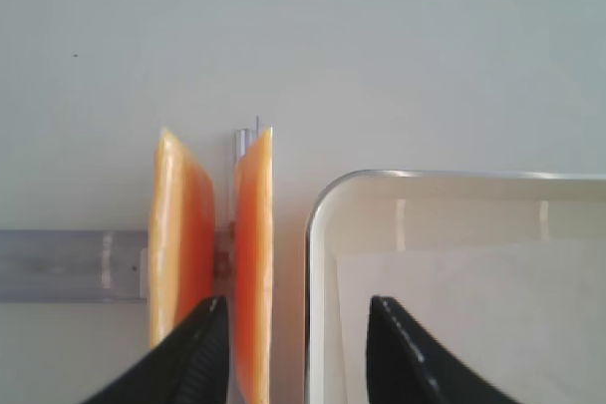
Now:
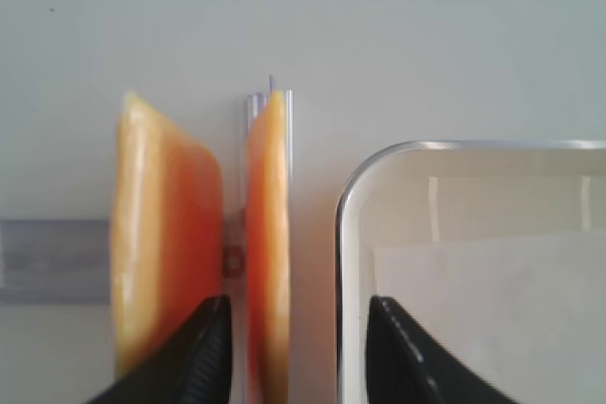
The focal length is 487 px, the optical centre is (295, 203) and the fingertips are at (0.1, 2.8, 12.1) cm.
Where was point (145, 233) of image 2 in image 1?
[171, 241]
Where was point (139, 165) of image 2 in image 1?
[168, 184]
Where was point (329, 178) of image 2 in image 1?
[299, 197]
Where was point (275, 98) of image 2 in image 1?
[265, 132]
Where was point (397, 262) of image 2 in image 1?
[356, 267]
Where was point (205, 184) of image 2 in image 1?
[205, 201]
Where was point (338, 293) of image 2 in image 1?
[307, 292]
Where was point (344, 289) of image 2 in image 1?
[311, 290]
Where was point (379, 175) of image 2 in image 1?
[342, 195]
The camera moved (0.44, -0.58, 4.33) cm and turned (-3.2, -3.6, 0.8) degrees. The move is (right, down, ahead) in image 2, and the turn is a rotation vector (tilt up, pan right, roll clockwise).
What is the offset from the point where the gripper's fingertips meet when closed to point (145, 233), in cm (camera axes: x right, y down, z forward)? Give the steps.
Same point in image 1: (171, 241)
Lens distortion: small
With the camera's turn undone = (171, 241) rotated by (3.2, 3.6, -0.8) degrees = (204, 215)
Parallax in x = 204 - 145 = 59 px
Pixels from centre = 204 - 295 = -91 px
Depth = (focal length × move right - pixels from centre × move ahead) / parallax = (487 × 0.44 - (-91) × 4.33) / 59 = (214.28 - (-394.03)) / 59 = 608.31 / 59 = 10.3 cm
Right of the camera = (x - centre x) × depth / focal length = (145 - 295) × 10.3 / 487 = -3.2 cm
Down from the camera = (y - centre y) × depth / focal length = (233 - 203) × 10.3 / 487 = 0.6 cm
From the fingertips = (right, down, depth) - fingertips = (-3.2, 0.6, 10.3) - (0.1, 2.8, 12.1) = (-3.3, -2.2, -1.8) cm
Between the fingers? no
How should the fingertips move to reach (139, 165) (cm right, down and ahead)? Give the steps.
Same point in image 1: (168, 184)
Lens distortion: small
With the camera's turn undone = (168, 184) rotated by (3.2, 3.6, -0.8) degrees = (199, 159)
Parallax in x = 199 - 139 = 60 px
Pixels from centre = 199 - 295 = -96 px
Depth = (focal length × move right - pixels from centre × move ahead) / parallax = (487 × 0.44 - (-96) × 4.33) / 60 = (214.28 - (-415.68)) / 60 = 629.96 / 60 = 10.5 cm
Right of the camera = (x - centre x) × depth / focal length = (139 - 295) × 10.5 / 487 = -3.4 cm
Down from the camera = (y - centre y) × depth / focal length = (165 - 203) × 10.5 / 487 = -0.8 cm
From the fingertips = (right, down, depth) - fingertips = (-3.4, -0.8, 10.5) - (0.1, 2.8, 12.1) = (-3.5, -3.6, -1.6) cm
Between the fingers? no
